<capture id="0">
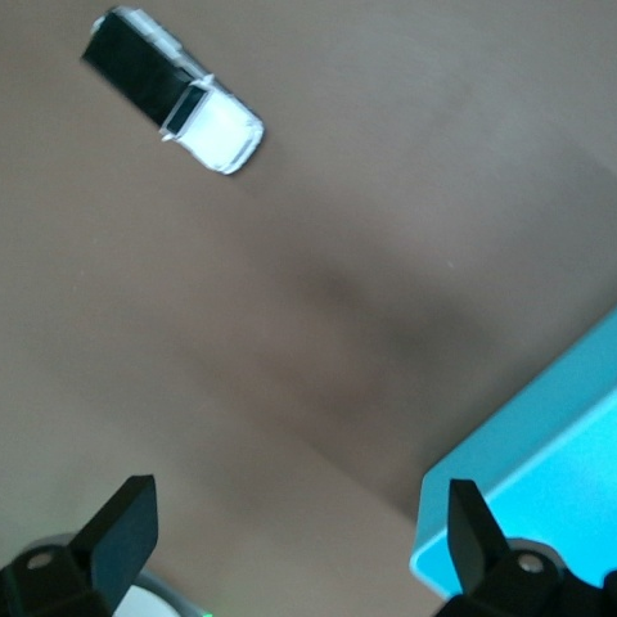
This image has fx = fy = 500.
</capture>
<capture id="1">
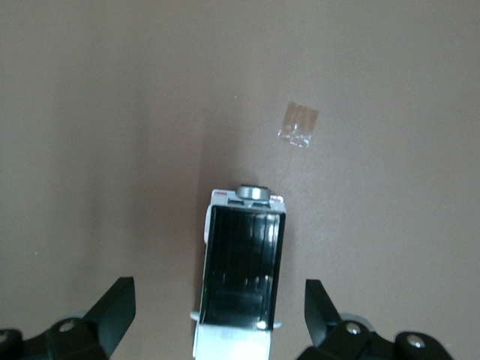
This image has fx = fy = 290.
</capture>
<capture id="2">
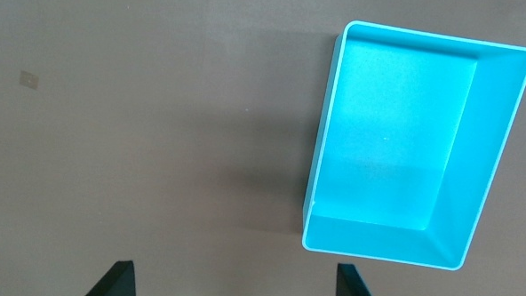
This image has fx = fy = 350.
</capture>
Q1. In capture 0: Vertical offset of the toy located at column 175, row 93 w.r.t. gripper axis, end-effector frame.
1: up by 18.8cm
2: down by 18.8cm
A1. 1: up by 18.8cm

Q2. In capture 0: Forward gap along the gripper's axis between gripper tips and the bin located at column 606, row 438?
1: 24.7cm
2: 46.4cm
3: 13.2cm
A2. 1: 24.7cm

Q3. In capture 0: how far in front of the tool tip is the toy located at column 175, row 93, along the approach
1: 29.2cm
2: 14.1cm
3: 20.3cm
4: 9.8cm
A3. 3: 20.3cm

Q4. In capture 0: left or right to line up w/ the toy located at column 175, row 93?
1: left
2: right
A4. 1: left

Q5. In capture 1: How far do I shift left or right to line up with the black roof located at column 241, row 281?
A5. right by 1.1cm

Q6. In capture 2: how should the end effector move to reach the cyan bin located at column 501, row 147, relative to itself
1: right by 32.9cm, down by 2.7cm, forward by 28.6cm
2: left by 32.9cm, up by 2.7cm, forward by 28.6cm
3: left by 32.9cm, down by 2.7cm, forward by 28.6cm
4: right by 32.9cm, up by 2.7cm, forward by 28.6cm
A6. 4: right by 32.9cm, up by 2.7cm, forward by 28.6cm

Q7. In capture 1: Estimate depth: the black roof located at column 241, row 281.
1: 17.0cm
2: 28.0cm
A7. 1: 17.0cm

